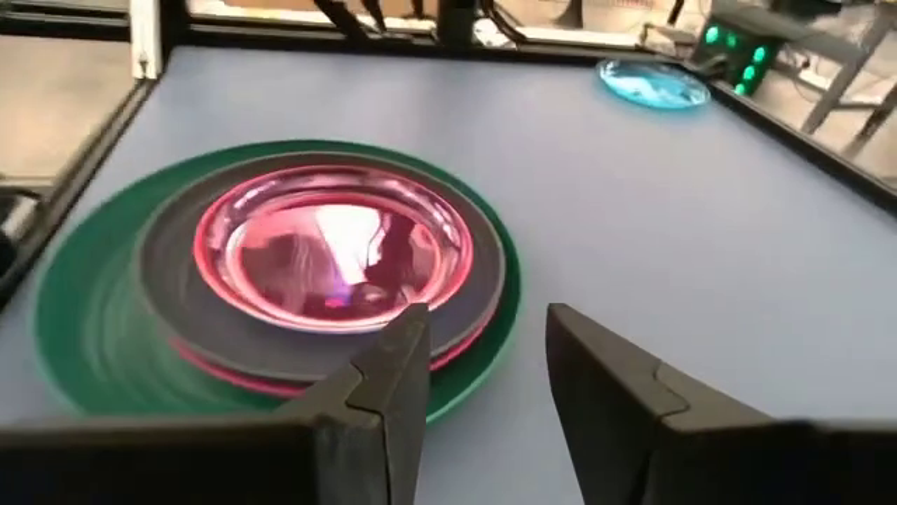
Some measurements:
Hit the large dark green plate @ (84, 337) from its right side, as seen in the image: would it move toward the picture's middle? Answer: no
Would the large dark green plate @ (84, 337) appear on the left or right if this photo were shown unmirrored? Answer: left
